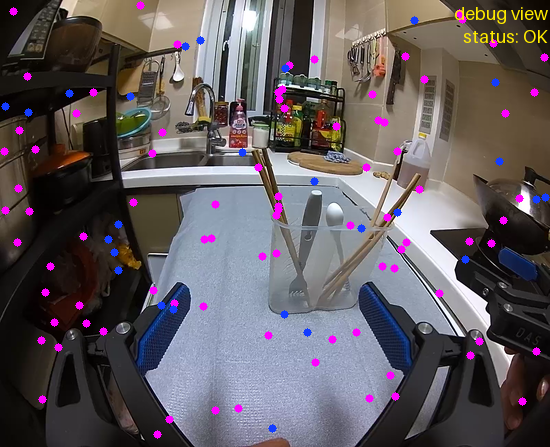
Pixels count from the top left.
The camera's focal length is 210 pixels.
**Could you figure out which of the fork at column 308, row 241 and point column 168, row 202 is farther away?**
point column 168, row 202

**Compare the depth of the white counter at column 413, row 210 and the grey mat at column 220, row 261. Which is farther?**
white counter

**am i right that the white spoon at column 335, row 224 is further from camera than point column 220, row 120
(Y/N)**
N

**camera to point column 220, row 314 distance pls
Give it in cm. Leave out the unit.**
27.9

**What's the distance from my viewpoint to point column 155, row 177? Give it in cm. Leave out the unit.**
64.2

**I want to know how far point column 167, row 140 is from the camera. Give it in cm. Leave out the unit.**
108.8

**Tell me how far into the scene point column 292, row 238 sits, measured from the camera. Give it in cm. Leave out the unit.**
22.5

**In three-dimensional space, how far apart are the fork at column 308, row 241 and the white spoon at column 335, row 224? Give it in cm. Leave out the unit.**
3.6

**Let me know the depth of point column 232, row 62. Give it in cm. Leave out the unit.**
101.1

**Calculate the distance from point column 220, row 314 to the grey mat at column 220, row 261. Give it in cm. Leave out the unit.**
12.0

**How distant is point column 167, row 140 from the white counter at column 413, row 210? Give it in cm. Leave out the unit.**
128.3

